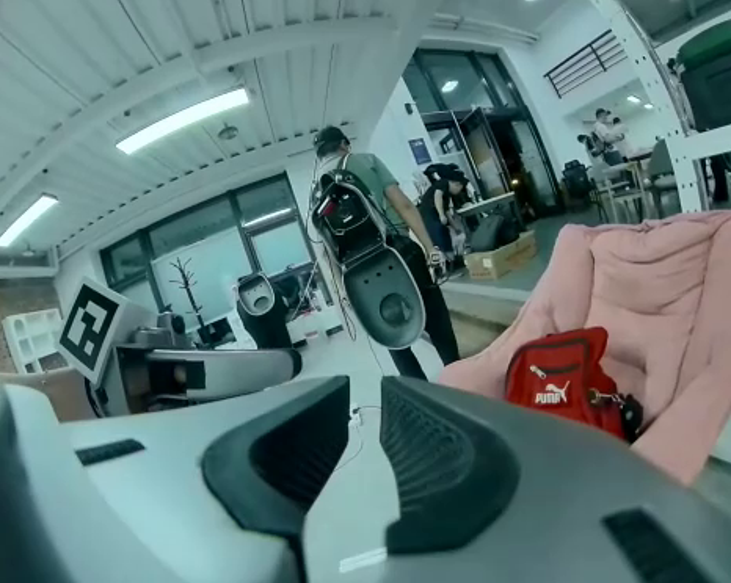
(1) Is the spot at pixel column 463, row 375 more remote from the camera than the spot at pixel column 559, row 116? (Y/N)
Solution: N
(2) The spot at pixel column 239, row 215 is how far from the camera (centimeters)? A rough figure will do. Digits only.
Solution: 319
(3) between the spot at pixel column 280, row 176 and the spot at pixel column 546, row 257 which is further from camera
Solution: spot at pixel column 280, row 176
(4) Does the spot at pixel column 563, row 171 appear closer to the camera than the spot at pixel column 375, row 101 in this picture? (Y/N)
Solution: N
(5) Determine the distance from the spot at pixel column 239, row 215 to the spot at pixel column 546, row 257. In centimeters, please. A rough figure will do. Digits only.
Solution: 403
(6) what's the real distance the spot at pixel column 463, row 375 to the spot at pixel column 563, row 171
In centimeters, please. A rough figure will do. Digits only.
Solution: 517
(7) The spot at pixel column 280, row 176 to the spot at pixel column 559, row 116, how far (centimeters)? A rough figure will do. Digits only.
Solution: 583
